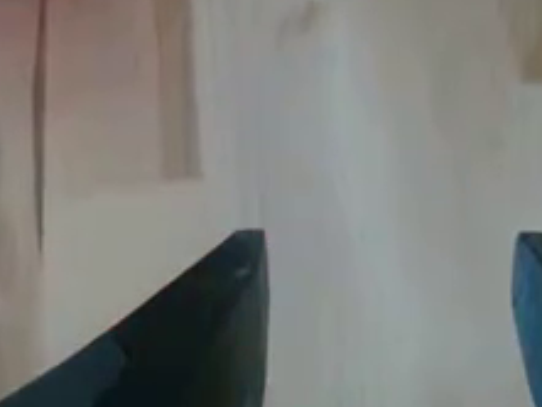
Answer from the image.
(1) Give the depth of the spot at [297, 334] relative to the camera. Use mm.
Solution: 197 millimetres.
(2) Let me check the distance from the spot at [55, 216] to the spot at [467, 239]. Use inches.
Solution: Just about 4.2 inches.
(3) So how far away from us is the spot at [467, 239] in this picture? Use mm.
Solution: That's 197 millimetres.
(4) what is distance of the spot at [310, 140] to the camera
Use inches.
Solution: Close to 8.3 inches.
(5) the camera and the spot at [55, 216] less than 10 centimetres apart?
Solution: No.
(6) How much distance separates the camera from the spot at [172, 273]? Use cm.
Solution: Depth: 20.6 centimetres.
